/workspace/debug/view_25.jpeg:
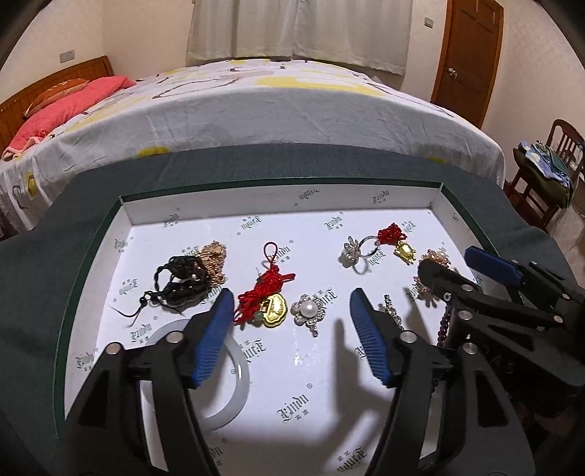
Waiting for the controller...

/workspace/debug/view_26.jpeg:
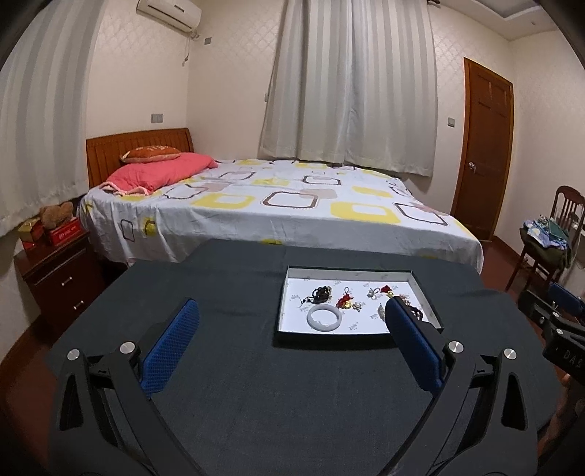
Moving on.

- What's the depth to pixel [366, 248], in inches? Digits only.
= 28.7
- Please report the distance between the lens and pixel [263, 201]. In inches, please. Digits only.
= 36.2
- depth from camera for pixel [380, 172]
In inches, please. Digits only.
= 75.9
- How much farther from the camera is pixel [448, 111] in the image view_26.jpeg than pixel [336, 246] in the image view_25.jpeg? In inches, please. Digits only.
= 55.1
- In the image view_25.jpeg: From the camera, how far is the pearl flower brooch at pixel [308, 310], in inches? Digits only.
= 5.5
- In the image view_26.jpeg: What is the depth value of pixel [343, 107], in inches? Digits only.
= 67.1
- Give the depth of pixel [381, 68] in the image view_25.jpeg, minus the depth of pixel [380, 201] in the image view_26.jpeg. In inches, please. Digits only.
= 12.0
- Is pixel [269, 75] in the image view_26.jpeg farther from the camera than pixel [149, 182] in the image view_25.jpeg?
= Yes
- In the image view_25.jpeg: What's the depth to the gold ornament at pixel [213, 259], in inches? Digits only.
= 6.0
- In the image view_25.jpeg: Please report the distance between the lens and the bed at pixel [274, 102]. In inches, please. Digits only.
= 12.8
